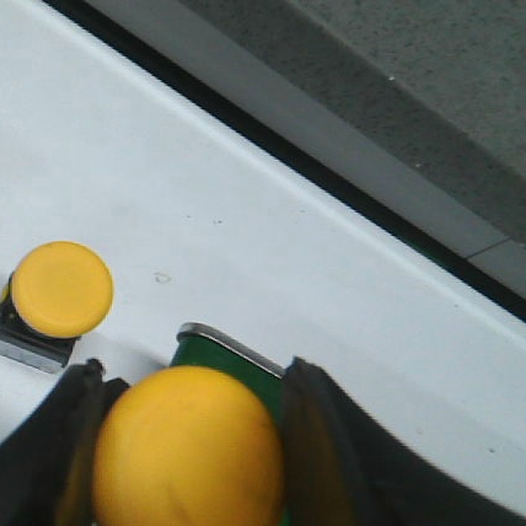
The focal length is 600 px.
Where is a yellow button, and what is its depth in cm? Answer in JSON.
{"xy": [62, 283], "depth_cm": 23.0}
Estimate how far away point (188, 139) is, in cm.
37.1
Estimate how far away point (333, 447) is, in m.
0.090
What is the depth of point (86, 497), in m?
0.105
